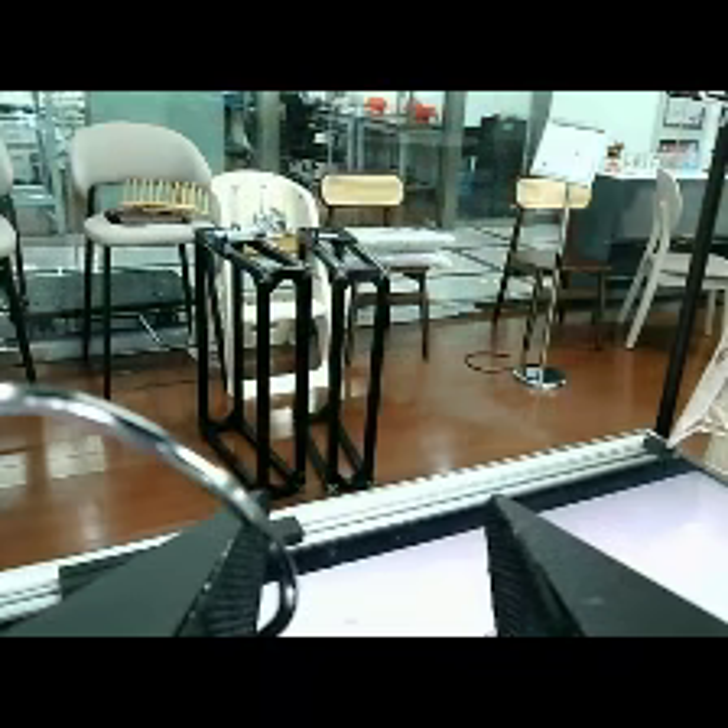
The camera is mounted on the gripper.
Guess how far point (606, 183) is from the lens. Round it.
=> From the viewpoint of this photo, point (606, 183) is 3.6 m away.
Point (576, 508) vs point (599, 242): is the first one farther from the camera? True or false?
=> False.
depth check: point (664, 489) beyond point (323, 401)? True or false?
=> False.
